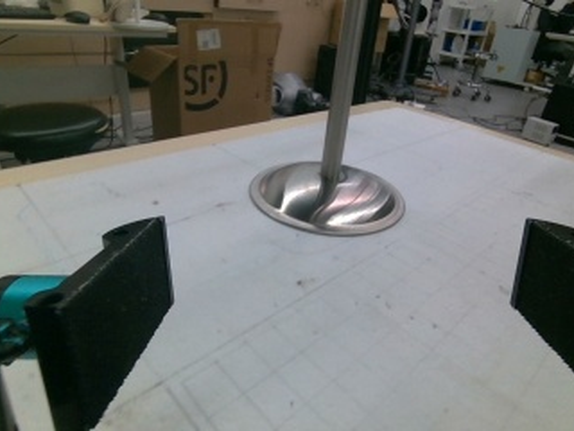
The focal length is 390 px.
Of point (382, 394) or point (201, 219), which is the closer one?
point (382, 394)

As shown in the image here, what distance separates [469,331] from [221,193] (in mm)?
237

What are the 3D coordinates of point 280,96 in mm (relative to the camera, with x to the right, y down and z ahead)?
(-40, -831, 2716)

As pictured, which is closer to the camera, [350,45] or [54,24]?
[350,45]

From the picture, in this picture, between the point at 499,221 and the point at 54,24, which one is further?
the point at 54,24

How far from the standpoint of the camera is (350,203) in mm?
353

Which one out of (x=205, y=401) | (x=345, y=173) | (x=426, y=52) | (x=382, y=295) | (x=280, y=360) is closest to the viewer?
(x=205, y=401)

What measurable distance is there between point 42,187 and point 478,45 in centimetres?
538.0

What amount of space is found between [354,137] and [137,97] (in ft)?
8.09

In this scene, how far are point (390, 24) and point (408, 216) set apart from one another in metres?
4.10

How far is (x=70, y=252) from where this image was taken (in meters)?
0.28

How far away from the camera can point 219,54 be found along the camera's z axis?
1.71 metres

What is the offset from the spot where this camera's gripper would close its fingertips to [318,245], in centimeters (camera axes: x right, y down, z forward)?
(1.1, 1.6, 19.2)

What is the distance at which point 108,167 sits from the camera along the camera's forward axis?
0.40 metres

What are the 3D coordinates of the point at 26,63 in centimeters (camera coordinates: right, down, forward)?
(-110.3, -64.2, 168.5)

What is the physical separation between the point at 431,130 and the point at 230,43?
4.491 feet

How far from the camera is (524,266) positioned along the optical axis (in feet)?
0.30

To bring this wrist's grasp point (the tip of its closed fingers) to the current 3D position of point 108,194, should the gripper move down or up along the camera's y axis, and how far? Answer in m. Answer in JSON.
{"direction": "up", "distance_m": 0.026}

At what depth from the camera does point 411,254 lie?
0.30m

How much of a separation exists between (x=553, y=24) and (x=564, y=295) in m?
5.45

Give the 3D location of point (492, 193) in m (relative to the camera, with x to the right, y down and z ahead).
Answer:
(0.225, -0.025, 0.416)

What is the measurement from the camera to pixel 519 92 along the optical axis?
4.74 metres

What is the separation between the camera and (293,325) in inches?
9.08

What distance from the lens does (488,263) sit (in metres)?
0.30

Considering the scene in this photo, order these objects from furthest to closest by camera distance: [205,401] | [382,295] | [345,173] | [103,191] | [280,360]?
[345,173], [103,191], [382,295], [280,360], [205,401]

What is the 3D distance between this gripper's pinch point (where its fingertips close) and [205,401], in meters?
0.12

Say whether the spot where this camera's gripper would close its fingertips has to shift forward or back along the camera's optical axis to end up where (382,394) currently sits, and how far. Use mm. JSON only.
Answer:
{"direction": "forward", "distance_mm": 81}
